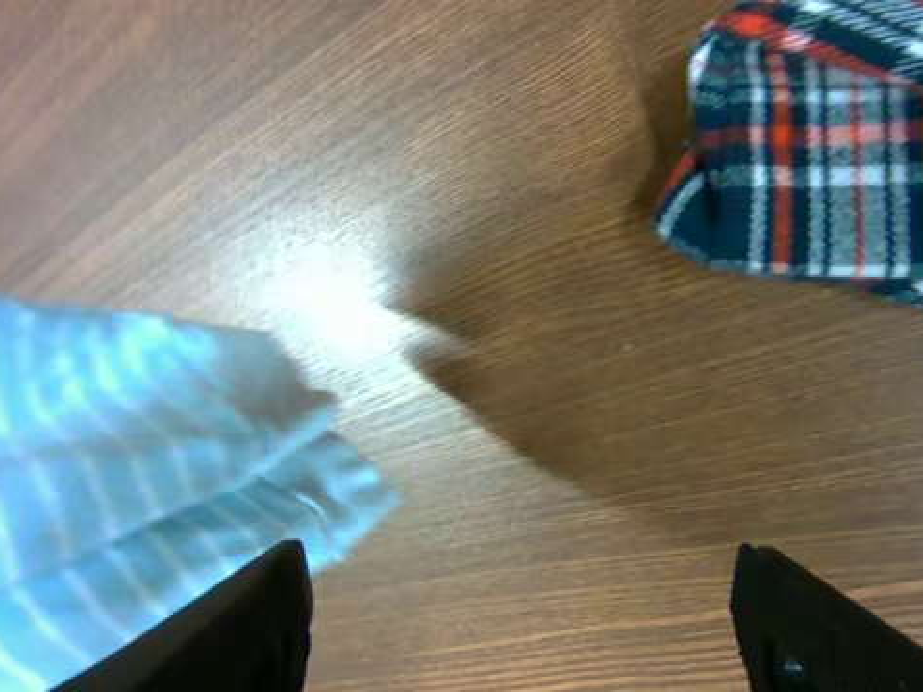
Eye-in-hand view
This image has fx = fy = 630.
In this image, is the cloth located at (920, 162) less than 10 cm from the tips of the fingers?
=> no
